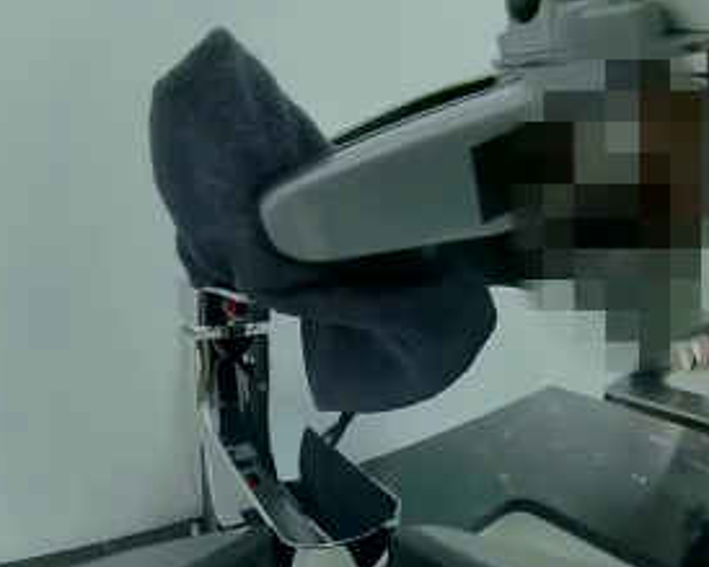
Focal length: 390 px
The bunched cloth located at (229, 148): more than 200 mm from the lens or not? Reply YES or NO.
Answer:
NO
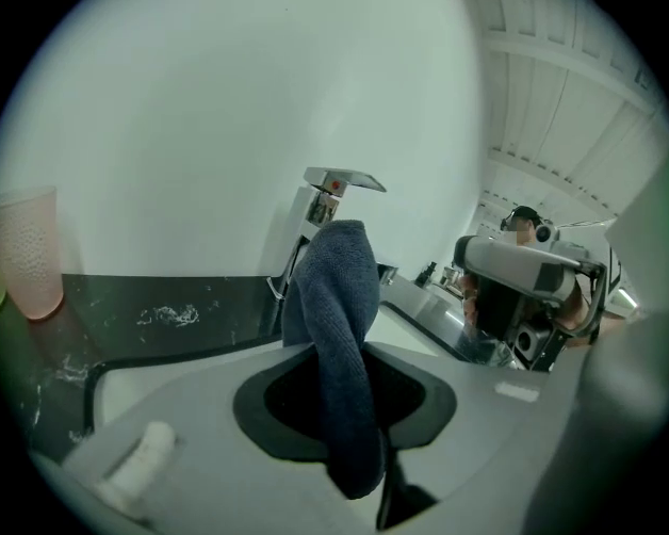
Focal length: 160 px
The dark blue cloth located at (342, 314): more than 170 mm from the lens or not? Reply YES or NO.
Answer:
NO
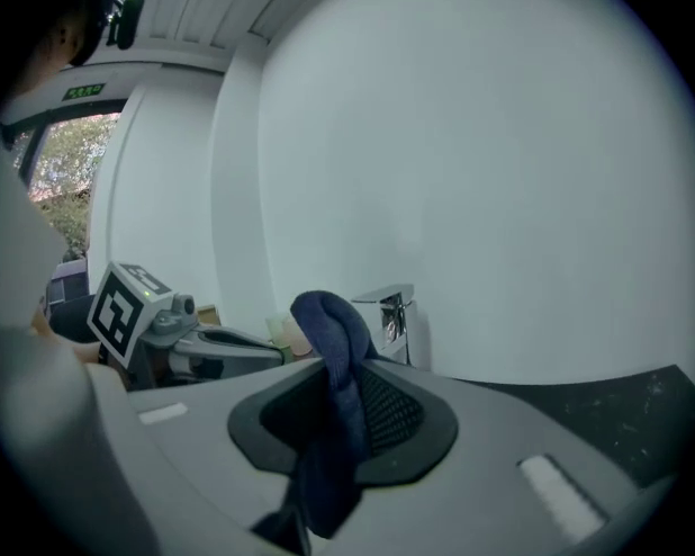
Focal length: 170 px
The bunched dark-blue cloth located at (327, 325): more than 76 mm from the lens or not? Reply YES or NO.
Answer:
YES
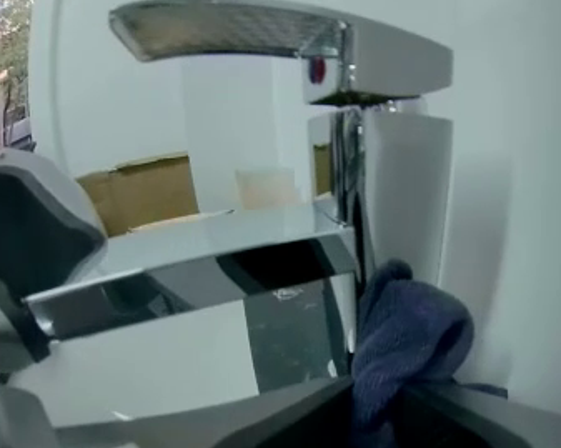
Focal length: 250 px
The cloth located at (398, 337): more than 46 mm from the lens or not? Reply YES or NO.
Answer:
YES
